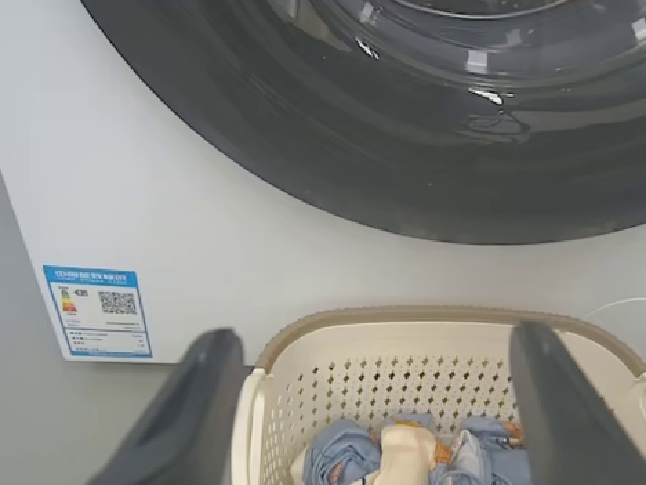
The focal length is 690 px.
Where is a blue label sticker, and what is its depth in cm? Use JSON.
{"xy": [98, 304], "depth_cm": 51.8}
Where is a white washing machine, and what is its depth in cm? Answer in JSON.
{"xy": [454, 21], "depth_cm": 41.7}
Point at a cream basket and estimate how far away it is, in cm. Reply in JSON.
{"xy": [362, 362], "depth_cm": 52.5}
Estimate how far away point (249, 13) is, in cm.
34.5
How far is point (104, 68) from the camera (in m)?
0.382
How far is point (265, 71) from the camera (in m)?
0.361
